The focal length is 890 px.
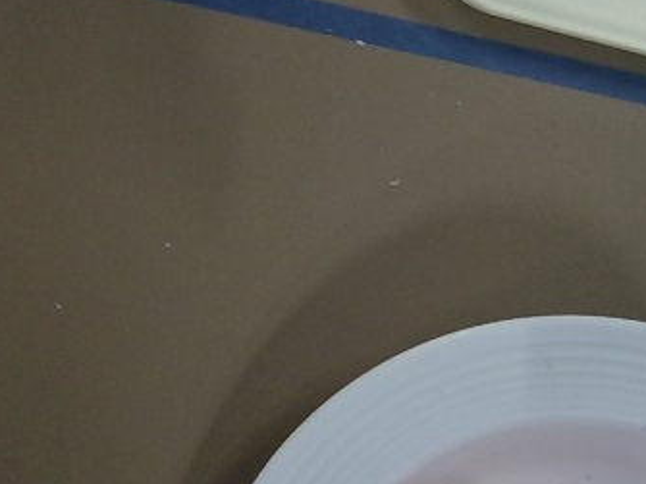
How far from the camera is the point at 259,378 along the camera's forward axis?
286 millimetres

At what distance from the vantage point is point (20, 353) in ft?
0.902

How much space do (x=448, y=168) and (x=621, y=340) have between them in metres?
0.077

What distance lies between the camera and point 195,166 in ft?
0.911

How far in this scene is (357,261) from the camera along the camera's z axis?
0.944 ft

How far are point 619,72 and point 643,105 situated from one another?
0.046 ft

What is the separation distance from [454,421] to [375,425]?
23mm

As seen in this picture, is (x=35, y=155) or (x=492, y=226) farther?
(x=492, y=226)

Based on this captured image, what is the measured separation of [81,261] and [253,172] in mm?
57

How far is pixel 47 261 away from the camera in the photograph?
10.78 inches

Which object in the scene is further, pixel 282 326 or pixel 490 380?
pixel 282 326

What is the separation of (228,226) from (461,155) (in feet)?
0.258

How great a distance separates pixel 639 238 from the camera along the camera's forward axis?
302 millimetres

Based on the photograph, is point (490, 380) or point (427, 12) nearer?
point (490, 380)

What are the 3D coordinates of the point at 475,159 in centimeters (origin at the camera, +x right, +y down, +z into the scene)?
(5.0, -2.7, 29.1)

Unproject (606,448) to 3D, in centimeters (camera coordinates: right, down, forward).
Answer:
(8.8, 6.4, 27.7)

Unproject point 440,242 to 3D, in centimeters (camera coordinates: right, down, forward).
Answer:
(3.9, 0.0, 29.1)

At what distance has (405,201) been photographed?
288 millimetres

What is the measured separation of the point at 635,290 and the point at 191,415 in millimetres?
154

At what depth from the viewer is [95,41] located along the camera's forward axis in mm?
270

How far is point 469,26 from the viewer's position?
28.6 cm
